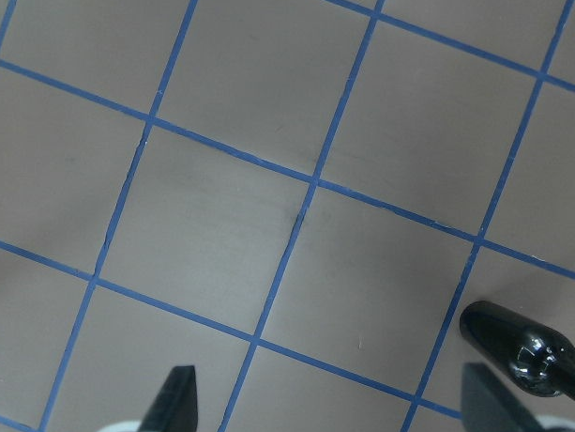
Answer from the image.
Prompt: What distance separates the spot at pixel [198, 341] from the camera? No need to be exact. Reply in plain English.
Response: It's about 61 centimetres away.

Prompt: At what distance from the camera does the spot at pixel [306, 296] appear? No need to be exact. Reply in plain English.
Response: Close to 60 centimetres.

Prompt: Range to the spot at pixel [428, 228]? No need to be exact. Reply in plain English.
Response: The depth is 60 centimetres.

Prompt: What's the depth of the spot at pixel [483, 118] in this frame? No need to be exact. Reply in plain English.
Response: It's roughly 59 centimetres from the lens.

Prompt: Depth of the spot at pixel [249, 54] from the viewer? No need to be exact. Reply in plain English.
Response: Its depth is about 60 centimetres.

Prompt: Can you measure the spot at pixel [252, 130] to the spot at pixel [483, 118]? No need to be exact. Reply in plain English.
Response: It comes to 32 centimetres.

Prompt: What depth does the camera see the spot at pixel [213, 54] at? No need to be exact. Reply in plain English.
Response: Looks like 60 centimetres.

